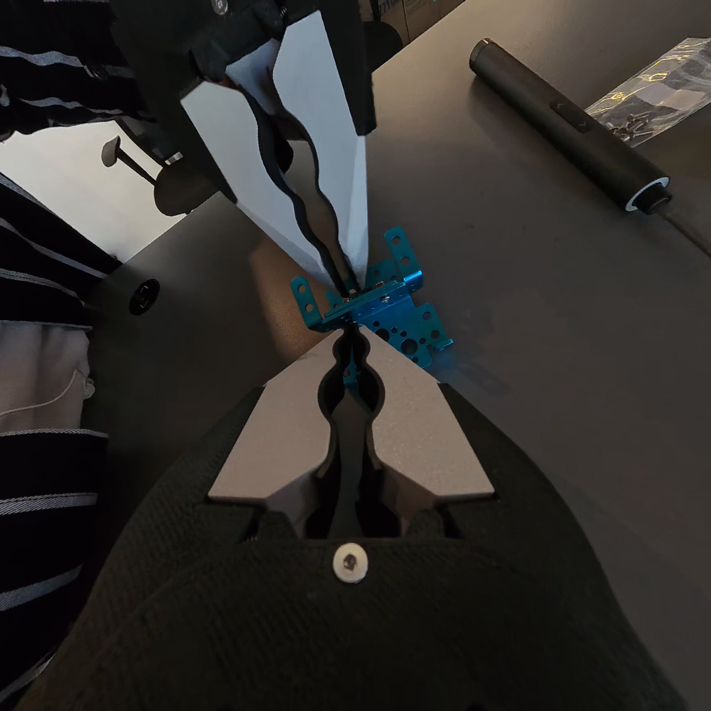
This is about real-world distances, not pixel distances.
Find the distance between point (218, 461) and point (434, 118). Answer: 0.247m
What's the z-distance of point (564, 487) from the camera? Answer: 0.112m
Figure out the depth difference between point (18, 653) and the closer point (707, 634) Answer: 0.042m
Which one is deeper in the image, point (56, 229) or point (434, 118)? Answer: Point (56, 229)
camera to point (218, 461) distance pls Answer: 0.072m
Does the gap between the lens and point (399, 66) exceed 0.2m? Return a boolean. Answer: True
